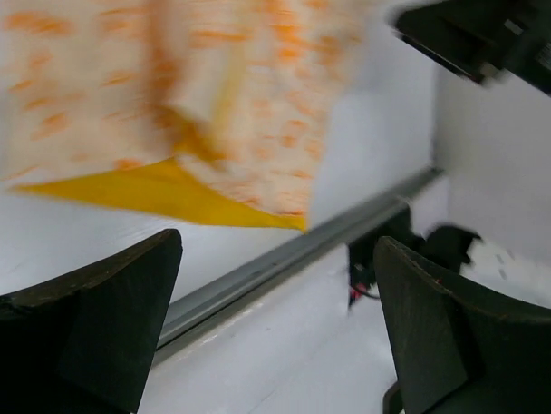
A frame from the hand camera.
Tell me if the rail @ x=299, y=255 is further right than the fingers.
yes

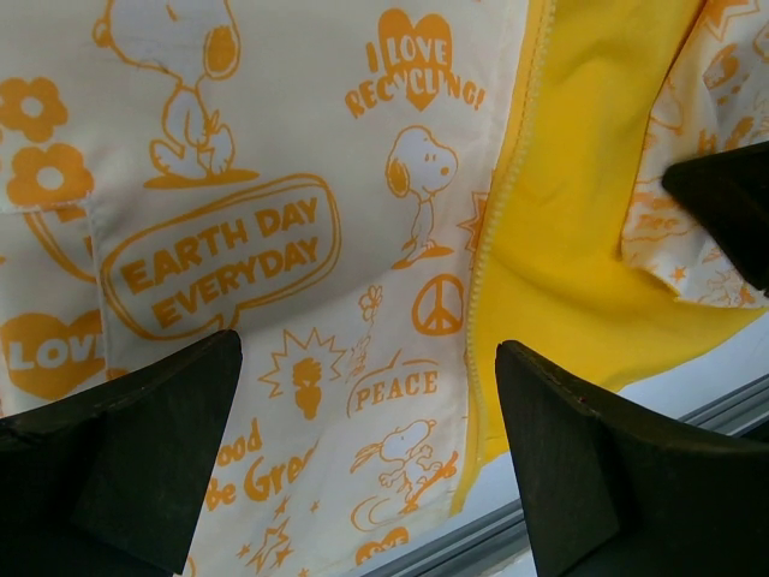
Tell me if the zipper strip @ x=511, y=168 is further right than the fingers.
yes

